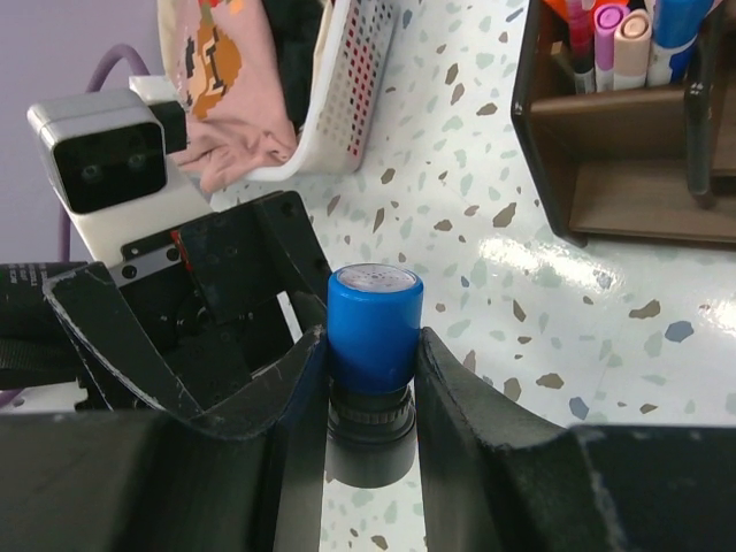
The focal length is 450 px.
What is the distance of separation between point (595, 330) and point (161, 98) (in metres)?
0.294

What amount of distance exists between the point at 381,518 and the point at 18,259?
55.0 cm

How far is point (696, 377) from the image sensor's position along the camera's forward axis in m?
0.272

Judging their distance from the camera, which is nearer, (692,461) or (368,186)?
(692,461)

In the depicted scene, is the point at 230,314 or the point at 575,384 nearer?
the point at 230,314

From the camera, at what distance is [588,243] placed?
0.324 m

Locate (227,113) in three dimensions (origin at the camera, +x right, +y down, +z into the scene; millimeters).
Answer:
(-146, -165, 437)

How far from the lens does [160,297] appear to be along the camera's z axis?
207mm

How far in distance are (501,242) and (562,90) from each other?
0.465 ft

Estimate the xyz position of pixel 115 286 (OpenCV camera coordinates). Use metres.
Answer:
(-0.103, 0.002, 0.177)

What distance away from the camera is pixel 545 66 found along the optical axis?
0.234 m

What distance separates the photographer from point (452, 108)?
1.375 feet

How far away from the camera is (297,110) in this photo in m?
0.407

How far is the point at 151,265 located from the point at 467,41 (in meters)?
0.358

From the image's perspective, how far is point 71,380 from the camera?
25.7cm

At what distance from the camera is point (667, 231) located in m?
0.254

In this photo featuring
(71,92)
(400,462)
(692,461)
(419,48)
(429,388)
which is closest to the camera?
(692,461)
